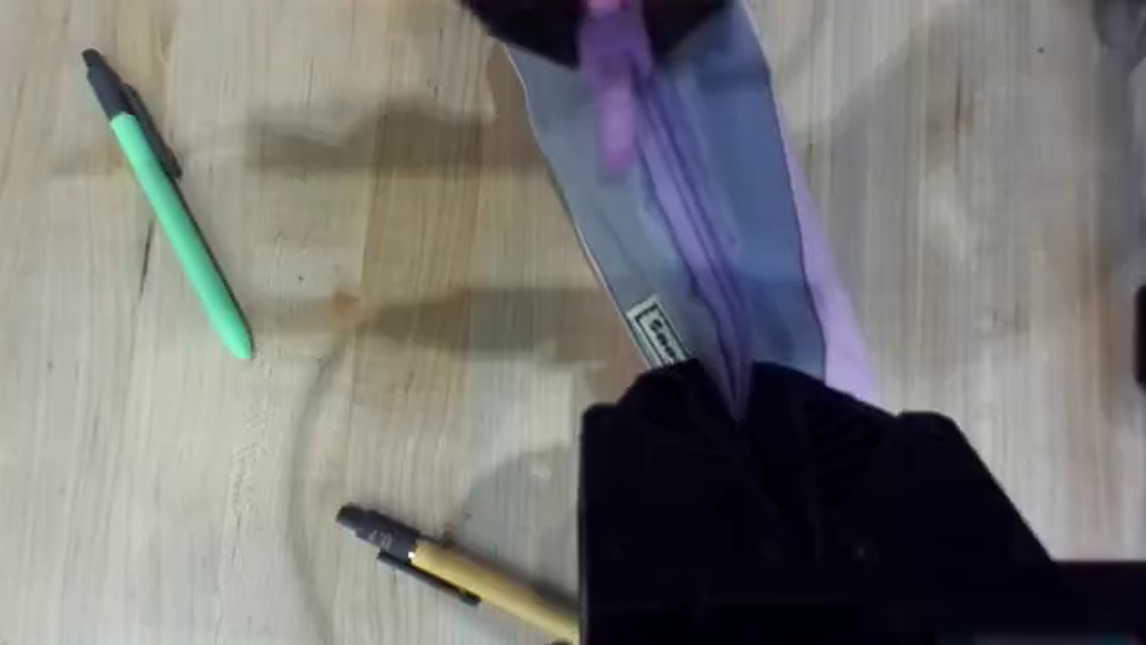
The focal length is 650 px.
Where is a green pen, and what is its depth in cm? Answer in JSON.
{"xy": [153, 162], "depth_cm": 26.7}
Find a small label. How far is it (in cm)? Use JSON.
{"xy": [667, 352], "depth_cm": 19.4}
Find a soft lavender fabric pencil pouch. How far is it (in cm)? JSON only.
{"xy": [699, 226], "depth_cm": 18.6}
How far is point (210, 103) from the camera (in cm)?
27.7
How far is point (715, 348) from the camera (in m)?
0.186
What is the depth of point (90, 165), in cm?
27.5
